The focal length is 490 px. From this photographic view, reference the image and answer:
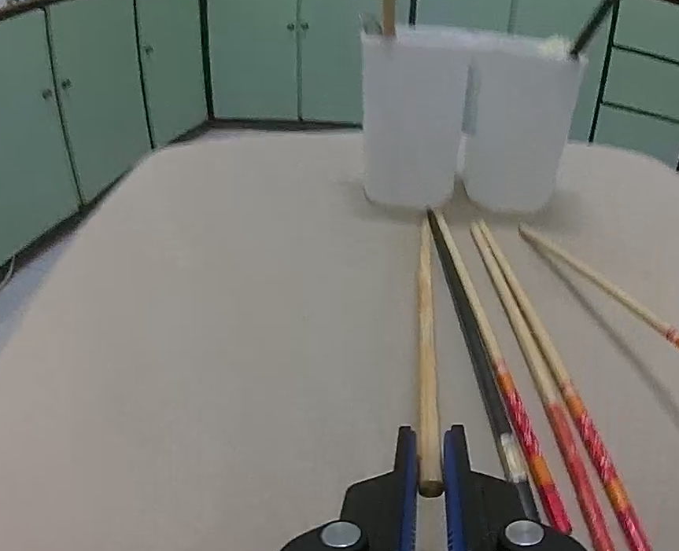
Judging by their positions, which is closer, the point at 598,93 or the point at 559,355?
the point at 559,355

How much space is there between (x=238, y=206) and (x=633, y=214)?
31.2 centimetres

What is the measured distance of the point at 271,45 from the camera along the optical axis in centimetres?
186.5

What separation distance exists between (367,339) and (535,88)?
0.195 m

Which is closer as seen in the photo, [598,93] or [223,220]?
[223,220]

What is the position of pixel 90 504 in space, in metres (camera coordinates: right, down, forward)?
(-0.107, 0.088, 0.162)

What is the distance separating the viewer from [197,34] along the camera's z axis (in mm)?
1887

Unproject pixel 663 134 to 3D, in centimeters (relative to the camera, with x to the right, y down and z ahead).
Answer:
(118.9, -57.2, 146.6)

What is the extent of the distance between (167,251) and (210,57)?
1997 mm

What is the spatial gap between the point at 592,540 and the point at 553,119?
26.2 cm

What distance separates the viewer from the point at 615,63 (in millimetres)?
1408

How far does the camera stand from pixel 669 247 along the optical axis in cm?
29.4

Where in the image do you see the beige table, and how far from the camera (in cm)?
[193, 332], 24.4 cm

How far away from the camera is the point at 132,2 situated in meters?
1.458

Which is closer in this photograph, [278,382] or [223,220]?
[278,382]

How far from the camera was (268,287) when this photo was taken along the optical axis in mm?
272

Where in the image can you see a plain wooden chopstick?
(426,347)

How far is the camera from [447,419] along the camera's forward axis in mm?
190

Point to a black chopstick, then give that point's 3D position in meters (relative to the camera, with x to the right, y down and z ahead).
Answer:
(477, 347), at (0.065, 0.034, 0.221)

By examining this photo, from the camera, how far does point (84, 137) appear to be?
1.419 meters
